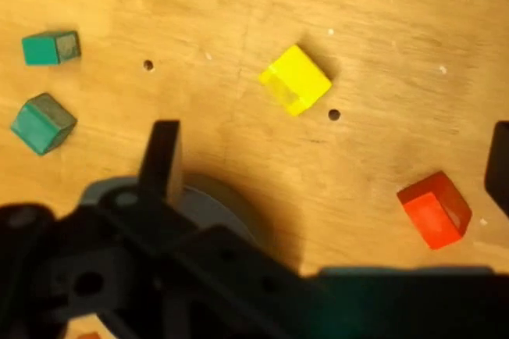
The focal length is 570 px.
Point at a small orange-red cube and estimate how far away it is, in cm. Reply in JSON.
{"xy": [435, 206], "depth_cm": 39.8}
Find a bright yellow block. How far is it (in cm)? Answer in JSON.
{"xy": [296, 81], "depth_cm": 40.3}
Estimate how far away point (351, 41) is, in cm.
42.0
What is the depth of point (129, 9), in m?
0.474
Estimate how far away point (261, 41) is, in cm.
44.4
